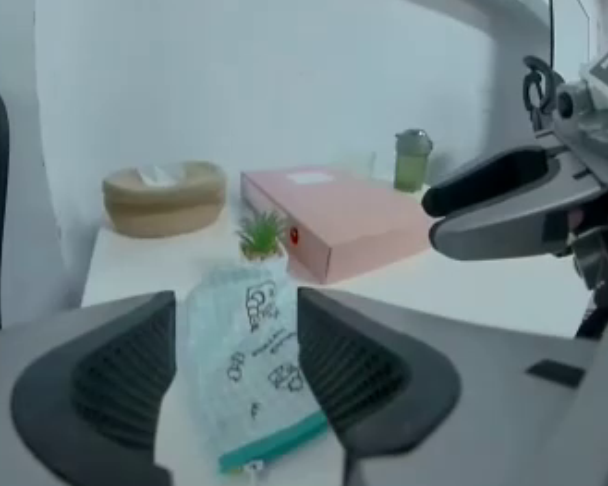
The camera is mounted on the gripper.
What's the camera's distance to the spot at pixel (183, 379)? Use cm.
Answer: Somewhere near 22.2 cm.
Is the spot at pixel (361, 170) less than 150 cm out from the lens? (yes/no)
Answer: Yes.
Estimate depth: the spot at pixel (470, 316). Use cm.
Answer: The depth is 33.6 cm.
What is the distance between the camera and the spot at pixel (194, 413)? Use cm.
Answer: Somewhere near 19.5 cm.
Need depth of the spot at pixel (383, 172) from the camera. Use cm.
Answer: About 88.8 cm.
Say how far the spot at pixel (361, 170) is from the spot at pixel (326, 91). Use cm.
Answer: Looks like 26.3 cm.
